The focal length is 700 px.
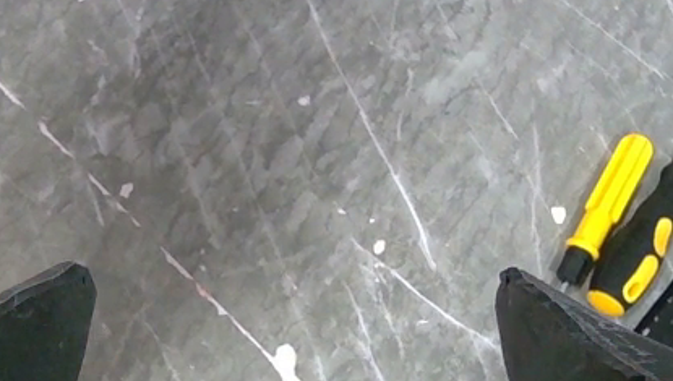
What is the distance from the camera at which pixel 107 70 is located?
39.9 cm

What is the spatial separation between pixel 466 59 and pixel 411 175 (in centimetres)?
8.3

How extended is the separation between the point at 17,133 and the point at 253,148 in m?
0.13

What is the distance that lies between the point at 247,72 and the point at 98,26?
0.299ft

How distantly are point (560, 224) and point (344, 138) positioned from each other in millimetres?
133

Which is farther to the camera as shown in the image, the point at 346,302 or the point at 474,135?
the point at 474,135

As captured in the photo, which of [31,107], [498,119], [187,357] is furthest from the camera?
[498,119]

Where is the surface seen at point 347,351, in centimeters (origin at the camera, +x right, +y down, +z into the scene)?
(0.6, 8.5, 37.0)

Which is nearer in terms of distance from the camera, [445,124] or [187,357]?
[187,357]

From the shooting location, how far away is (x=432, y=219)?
395 millimetres

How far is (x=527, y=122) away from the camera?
418mm

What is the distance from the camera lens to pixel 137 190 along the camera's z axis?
381 millimetres

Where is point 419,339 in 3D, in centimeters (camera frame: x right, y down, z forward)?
(4.4, 8.0, 37.6)

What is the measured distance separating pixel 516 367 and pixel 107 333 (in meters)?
0.28

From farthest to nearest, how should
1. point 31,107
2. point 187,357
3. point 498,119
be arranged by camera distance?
point 498,119 > point 31,107 > point 187,357

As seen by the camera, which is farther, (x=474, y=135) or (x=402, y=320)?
(x=474, y=135)

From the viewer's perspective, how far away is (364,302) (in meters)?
0.38

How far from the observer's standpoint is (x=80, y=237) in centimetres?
37.1

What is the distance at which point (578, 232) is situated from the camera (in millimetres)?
389

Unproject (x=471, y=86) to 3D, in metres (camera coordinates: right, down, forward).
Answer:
(0.080, -0.062, 0.420)

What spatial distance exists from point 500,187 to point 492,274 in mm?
51

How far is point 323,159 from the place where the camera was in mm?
398

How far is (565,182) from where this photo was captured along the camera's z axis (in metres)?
0.41
